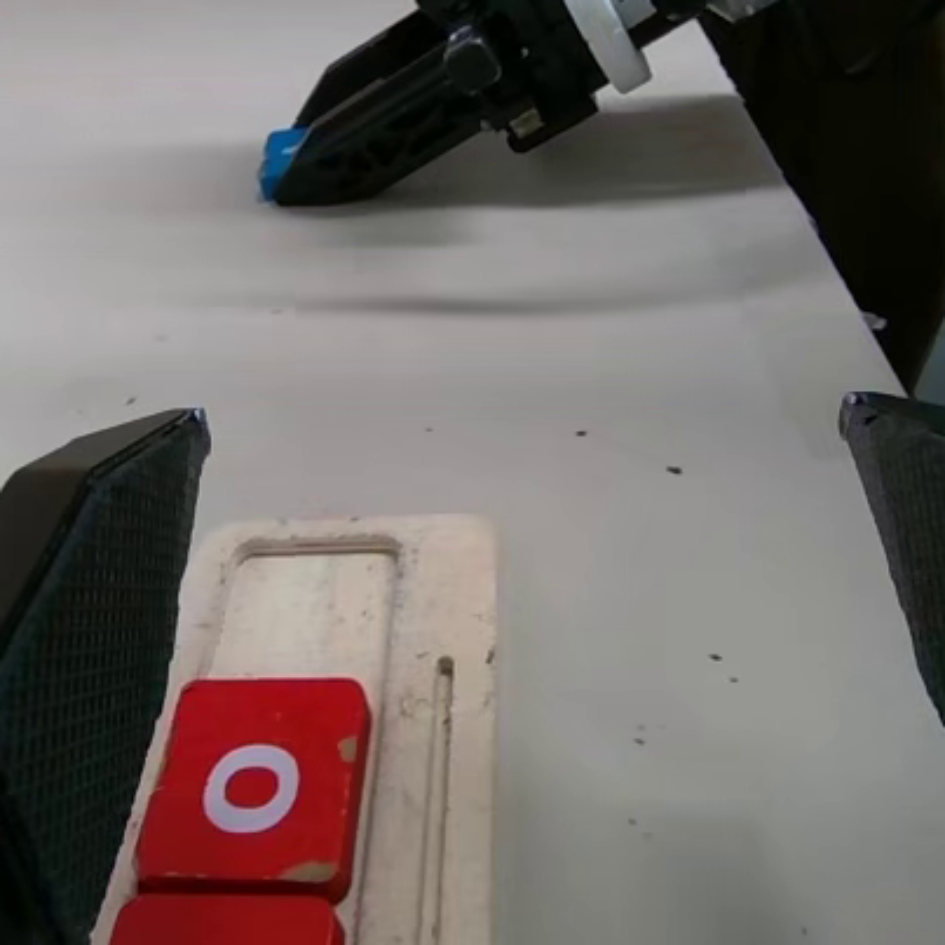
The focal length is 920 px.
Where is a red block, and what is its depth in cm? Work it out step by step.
Pixel: (254, 803)
Edge pixels: (247, 886), (260, 680)
Size in pixels = sqrt((260 - 247)^2 + (886 - 680)^2) = 206 px
Physical size: about 3.1 cm
Depth = focal length * physical size / size in pixels = 920 * 3.1 / 206 = 13.8 cm
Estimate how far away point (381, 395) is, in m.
0.213
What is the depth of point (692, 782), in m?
0.136
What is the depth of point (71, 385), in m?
0.231
